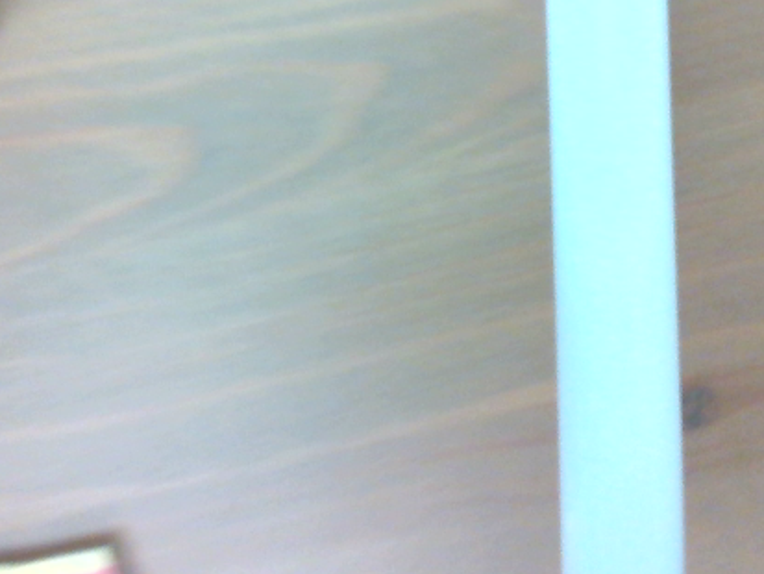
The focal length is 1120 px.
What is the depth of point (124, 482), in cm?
20.7
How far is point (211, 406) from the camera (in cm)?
20.4
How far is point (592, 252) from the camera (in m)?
0.15
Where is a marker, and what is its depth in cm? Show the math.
Location: (618, 382)
Edge pixels: (554, 227), (674, 223)
Size in the image = √((674 − 554)² + (227 − 223)²) = 120 px
Real size ≈ 1.6 cm
Distance from the camera = focal length × real size / size in the image = 1120 × 1.6 / 120 = 14.9 cm
